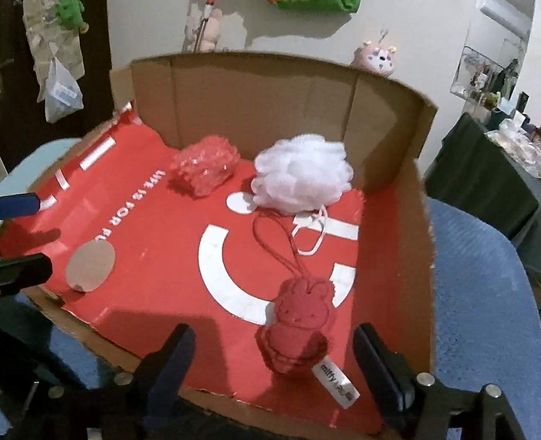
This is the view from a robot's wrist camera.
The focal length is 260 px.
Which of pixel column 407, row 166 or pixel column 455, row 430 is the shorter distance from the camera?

Pixel column 455, row 430

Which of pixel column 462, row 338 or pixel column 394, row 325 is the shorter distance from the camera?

Pixel column 394, row 325

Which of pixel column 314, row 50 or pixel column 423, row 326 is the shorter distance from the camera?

Pixel column 423, row 326

